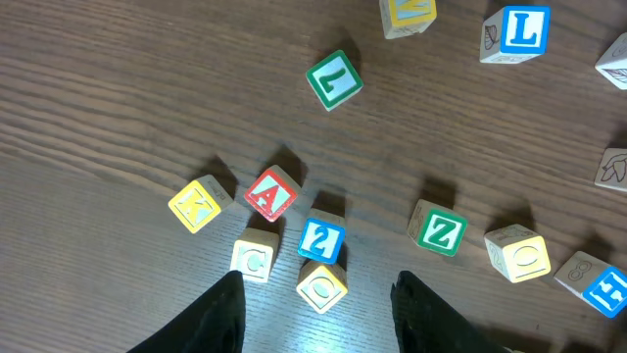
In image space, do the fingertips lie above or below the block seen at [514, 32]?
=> below
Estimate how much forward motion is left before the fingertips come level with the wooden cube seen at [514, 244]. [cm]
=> 11.3
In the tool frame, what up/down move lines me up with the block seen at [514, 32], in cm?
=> up: 6.6
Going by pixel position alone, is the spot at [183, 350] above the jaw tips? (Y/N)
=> N
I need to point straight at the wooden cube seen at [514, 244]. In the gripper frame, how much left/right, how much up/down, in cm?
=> right: 14.4 and down: 7.2
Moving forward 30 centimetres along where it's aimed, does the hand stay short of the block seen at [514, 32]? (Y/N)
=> N
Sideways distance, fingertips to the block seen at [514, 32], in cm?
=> right: 13.2
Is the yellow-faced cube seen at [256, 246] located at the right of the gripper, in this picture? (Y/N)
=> N
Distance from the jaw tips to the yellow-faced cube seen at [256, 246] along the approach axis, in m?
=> 0.118
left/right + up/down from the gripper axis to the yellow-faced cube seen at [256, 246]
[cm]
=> left: 4.4 and down: 7.8
